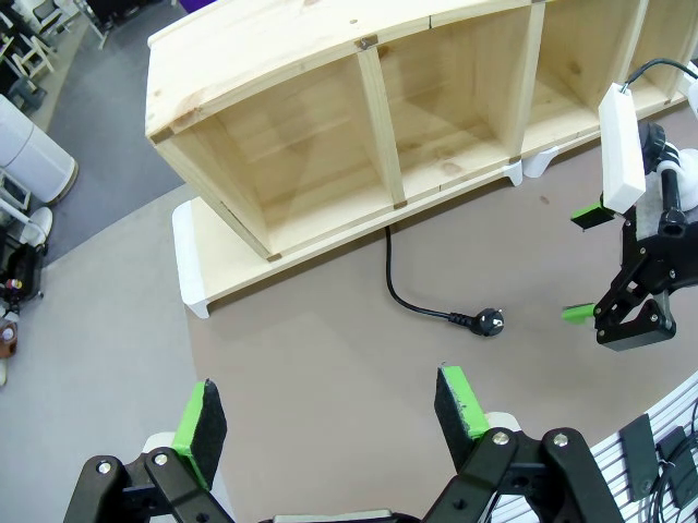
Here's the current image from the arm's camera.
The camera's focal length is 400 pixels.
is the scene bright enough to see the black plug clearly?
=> yes, brightly lit
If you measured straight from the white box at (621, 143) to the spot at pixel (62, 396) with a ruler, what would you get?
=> 1.781 m
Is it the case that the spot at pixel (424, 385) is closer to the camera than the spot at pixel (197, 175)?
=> No
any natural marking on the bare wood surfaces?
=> wood grain with some knots
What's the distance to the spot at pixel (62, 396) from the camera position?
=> 1.239 m
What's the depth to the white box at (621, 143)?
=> 0.158 m
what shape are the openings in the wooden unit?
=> roughly rectangular
